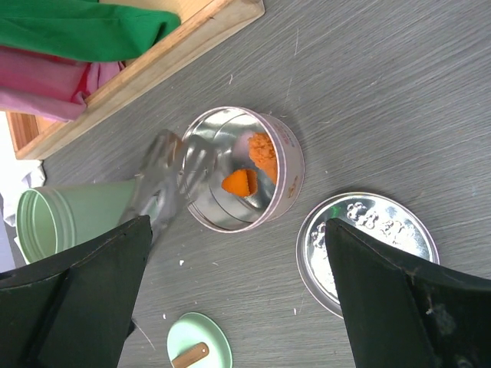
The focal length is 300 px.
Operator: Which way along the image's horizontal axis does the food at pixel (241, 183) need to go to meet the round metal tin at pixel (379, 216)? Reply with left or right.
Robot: right
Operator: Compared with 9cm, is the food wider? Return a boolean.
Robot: False
